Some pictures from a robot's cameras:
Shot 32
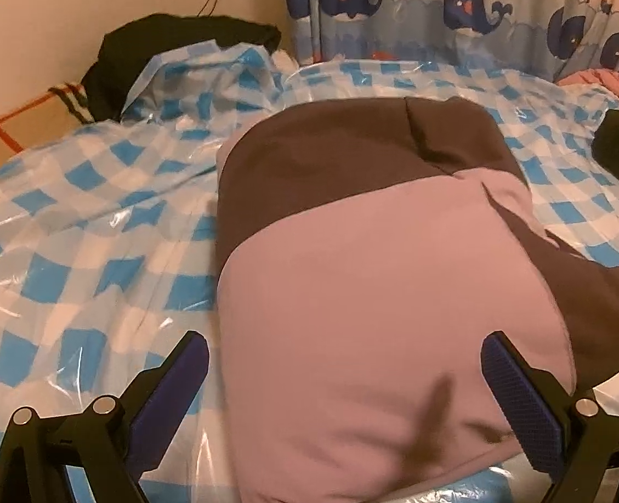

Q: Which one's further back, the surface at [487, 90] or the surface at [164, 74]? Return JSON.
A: {"value": "surface at [487, 90]"}
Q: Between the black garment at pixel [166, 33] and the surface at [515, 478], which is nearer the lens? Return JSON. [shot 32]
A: {"value": "surface at [515, 478]"}
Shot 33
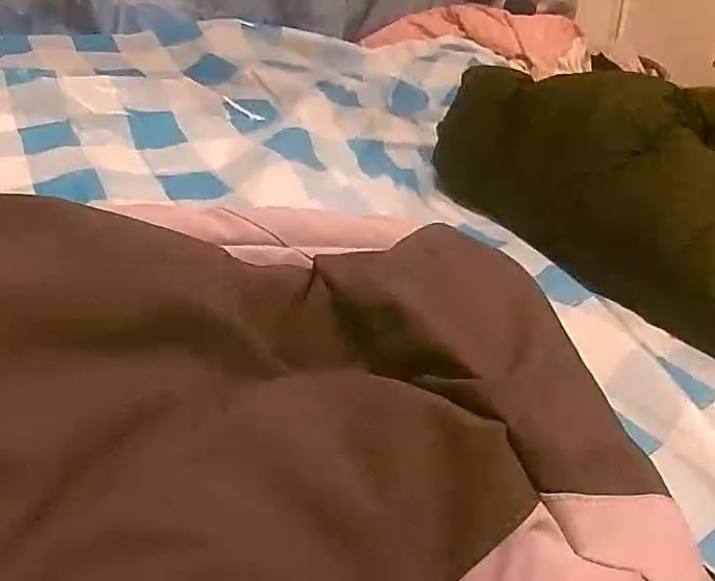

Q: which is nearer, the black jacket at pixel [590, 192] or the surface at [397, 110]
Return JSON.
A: {"value": "black jacket at pixel [590, 192]"}
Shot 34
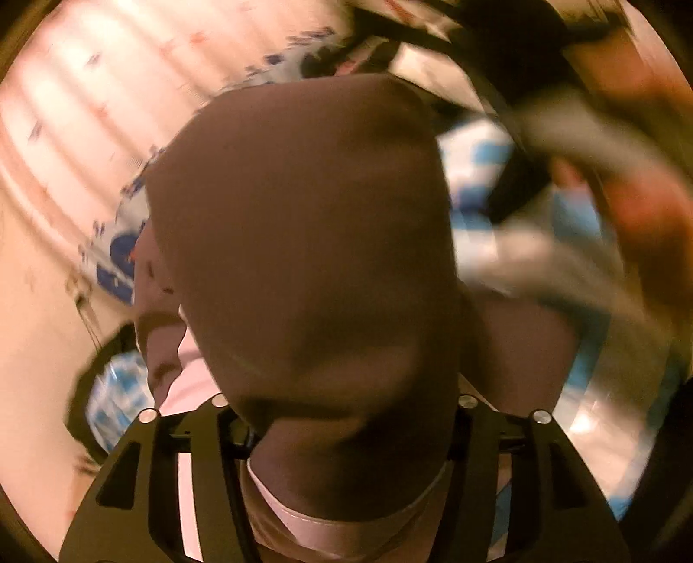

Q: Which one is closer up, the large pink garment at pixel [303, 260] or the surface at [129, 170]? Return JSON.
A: {"value": "large pink garment at pixel [303, 260]"}
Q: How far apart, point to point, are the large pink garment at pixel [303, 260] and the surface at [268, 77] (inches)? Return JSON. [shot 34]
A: {"value_in": 55.4}
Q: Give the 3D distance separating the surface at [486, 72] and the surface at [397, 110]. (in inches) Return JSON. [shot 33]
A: {"value_in": 6.2}
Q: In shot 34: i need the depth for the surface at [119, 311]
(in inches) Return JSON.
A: {"value_in": 37.3}
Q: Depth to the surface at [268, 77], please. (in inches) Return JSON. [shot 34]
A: {"value_in": 38.2}
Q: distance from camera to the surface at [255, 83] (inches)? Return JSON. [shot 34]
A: {"value_in": 37.3}
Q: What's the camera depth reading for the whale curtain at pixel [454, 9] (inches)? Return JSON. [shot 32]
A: {"value_in": 32.6}
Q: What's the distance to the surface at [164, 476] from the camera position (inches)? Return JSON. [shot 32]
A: {"value_in": 7.4}
